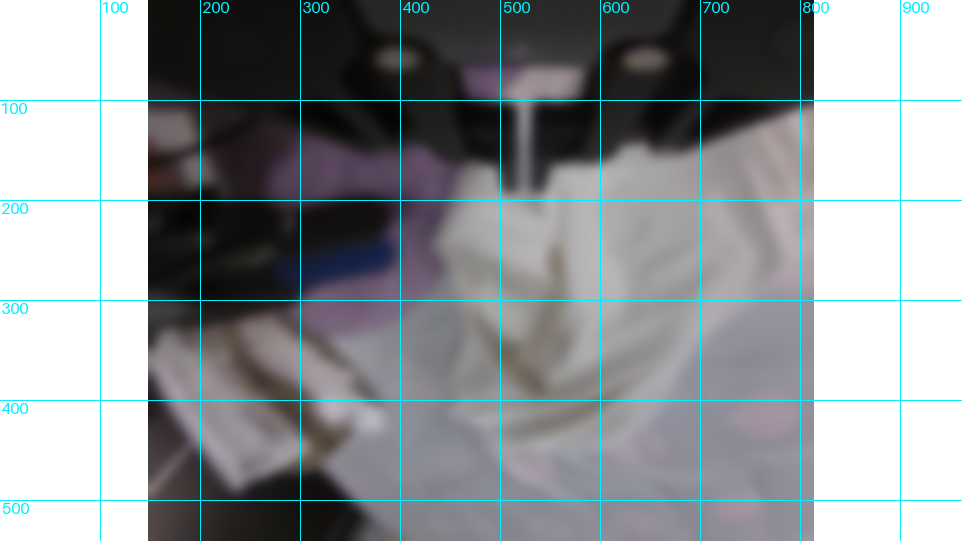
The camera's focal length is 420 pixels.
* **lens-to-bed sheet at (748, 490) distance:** 350 mm
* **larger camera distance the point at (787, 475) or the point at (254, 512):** The point at (254, 512)
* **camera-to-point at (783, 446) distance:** 305 mm
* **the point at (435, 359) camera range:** 426 mm
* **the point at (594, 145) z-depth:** 92 mm
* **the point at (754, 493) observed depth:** 348 mm
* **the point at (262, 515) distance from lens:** 1337 mm
